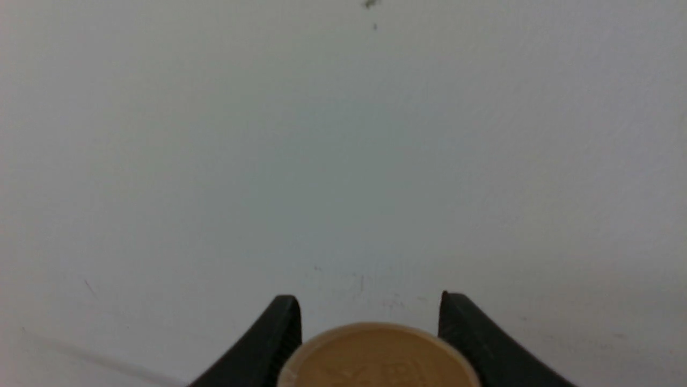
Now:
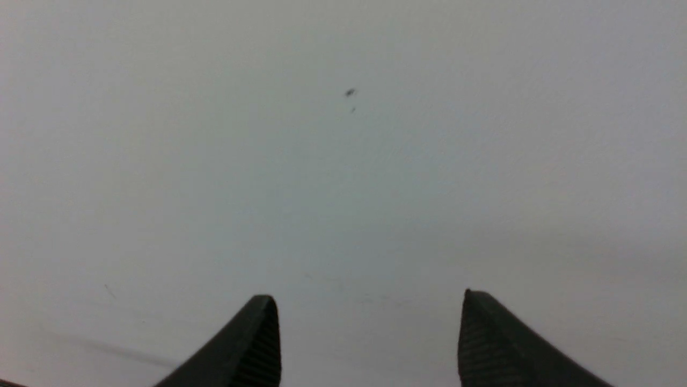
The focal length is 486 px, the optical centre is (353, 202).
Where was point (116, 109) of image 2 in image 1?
[100, 50]
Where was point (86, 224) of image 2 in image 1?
[72, 209]
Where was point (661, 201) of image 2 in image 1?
out of view
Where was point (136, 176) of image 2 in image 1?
[123, 142]
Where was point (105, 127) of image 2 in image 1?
[88, 76]
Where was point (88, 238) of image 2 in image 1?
[75, 228]
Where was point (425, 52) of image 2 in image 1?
out of view
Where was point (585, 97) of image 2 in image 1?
out of view
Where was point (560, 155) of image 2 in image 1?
out of view
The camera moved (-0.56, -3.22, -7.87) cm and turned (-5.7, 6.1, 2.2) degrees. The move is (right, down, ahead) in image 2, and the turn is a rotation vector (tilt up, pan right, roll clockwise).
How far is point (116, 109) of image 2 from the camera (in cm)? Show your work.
Same point in image 1: (100, 50)
Lens distortion: small
With the camera's turn undone = (100, 50) rotated by (5.7, -6.1, -2.2) degrees = (11, -5)
Shift in y = -5 - 109 = -114 px
Pixels from centre = -5 - 202 = -207 px
Depth = (focal length * move down - pixels from centre * move ahead) / shift = (486 * (-3.22) - (-207) * (-7.87)) / (-114) = (-1564.92 - 1629.09) / (-114) = -3194.01 / (-114) = 28.0 cm
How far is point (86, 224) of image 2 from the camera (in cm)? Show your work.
Same point in image 1: (72, 209)
Lens distortion: small
With the camera's turn undone = (72, 209) rotated by (5.7, -6.1, -2.2) degrees = (-3, 172)
Shift in x = -3 - 86 = -89 px
Pixels from centre = -3 - 353 = -356 px
Depth = (focal length * move right - pixels from centre * move ahead) / shift = (486 * (-0.56) - (-356) * (-7.87)) / (-89) = (-272.16 - 2801.72) / (-89) = -3073.88 / (-89) = 34.5 cm
